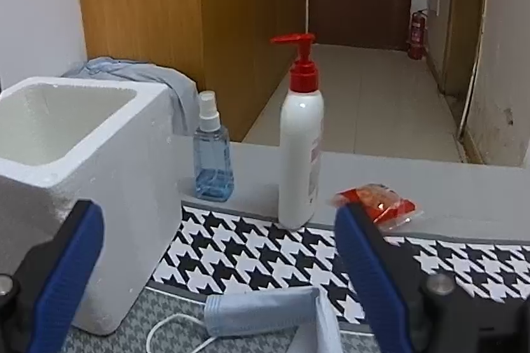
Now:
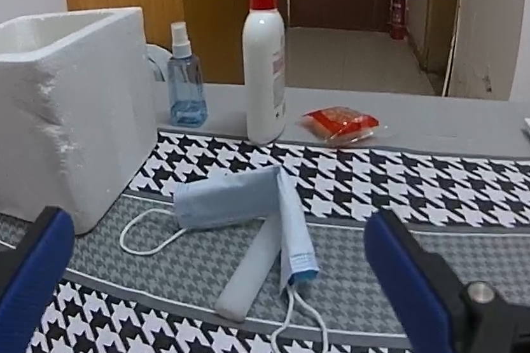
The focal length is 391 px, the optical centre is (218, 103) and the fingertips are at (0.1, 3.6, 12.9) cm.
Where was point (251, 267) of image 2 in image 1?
out of view
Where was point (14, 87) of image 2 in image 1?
[27, 206]
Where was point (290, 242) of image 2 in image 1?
out of view
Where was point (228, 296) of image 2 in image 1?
out of view
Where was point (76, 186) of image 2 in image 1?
[98, 297]
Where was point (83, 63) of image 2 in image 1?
[102, 175]
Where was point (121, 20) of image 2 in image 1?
[145, 108]
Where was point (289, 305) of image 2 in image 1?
out of view
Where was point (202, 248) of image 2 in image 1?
out of view
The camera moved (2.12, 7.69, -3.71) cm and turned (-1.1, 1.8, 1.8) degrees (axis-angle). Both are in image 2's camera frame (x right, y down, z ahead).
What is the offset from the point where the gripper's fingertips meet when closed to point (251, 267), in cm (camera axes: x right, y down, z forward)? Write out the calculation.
Same point in image 1: out of view, so can't triangulate
Estimated depth ≈ 26.0 cm
Right of the camera ≈ 2.4 cm
Down from the camera ≈ 11.7 cm
Offset = (right, down, depth) - fingertips = (2.4, 11.7, 26.0) - (0.1, 3.6, 12.9) = (2.3, 8.1, 13.1) cm
Between the fingers? no
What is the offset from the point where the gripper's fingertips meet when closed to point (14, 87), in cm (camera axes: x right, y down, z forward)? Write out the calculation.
Same point in image 1: (27, 206)
Lens distortion: too large to triangulate
Estimated depth ≈ 25.5 cm
Right of the camera ≈ -14.7 cm
Down from the camera ≈ -1.1 cm
Offset = (right, down, depth) - fingertips = (-14.7, -1.1, 25.5) - (0.1, 3.6, 12.9) = (-14.8, -4.7, 12.6) cm
Between the fingers? no
